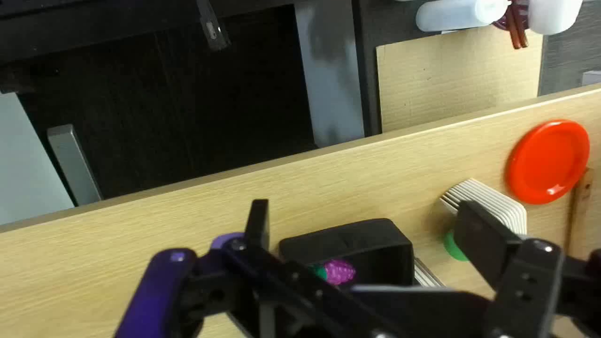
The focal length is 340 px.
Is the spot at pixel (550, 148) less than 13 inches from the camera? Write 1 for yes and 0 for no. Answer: 0
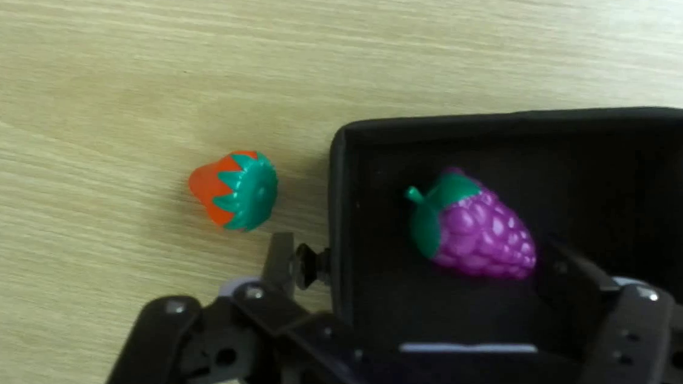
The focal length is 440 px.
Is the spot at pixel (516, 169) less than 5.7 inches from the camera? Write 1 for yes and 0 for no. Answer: 0
